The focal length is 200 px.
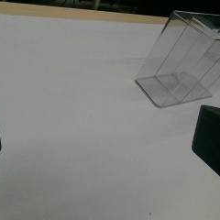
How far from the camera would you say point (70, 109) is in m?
0.221

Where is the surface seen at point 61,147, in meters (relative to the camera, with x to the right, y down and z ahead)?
(-0.047, 0.036, 0.186)

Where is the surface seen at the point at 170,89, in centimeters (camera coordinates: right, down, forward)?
(7.2, -2.5, 25.5)

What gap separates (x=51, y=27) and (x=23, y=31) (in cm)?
5.4

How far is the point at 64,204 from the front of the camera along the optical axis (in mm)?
154

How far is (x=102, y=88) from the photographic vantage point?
26.4 cm

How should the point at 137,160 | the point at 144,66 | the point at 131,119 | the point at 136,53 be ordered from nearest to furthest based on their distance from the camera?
the point at 137,160 → the point at 131,119 → the point at 144,66 → the point at 136,53

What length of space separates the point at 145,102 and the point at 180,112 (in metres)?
0.051

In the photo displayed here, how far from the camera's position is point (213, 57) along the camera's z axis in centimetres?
23.2

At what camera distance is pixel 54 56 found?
0.909ft

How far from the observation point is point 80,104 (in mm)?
231

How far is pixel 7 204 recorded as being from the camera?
139mm

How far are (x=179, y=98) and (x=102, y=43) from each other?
15.8cm

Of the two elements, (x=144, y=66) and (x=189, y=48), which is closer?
(x=189, y=48)

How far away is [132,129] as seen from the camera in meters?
0.233

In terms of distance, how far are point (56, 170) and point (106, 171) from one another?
47 millimetres

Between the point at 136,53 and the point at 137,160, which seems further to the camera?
the point at 136,53

